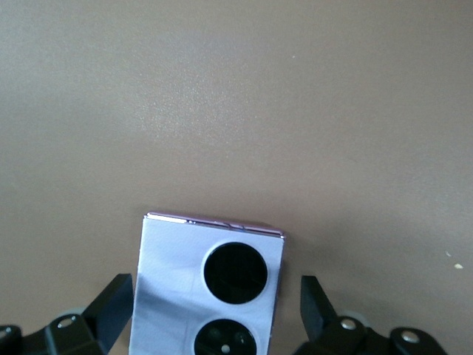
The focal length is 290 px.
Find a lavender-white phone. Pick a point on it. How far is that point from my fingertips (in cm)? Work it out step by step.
Where the fingertips would meet: at (219, 282), depth ≈ 16.4 cm
Lavender-white phone: at (208, 284), depth ≈ 14.5 cm
Forward = object depth - fingertip depth = 14.5 - 16.4 = -1.9 cm
Right of the fingertips ≈ -0.5 cm
Down from the fingertips ≈ -0.6 cm
Distance = sqrt(forward^2 + right^2 + down^2) = sqrt((-1.9)^2 + (-0.5)^2 + (-0.6)^2) = 2.1 cm
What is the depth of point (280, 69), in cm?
15.8
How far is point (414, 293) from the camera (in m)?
0.157
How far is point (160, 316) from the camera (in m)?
0.147
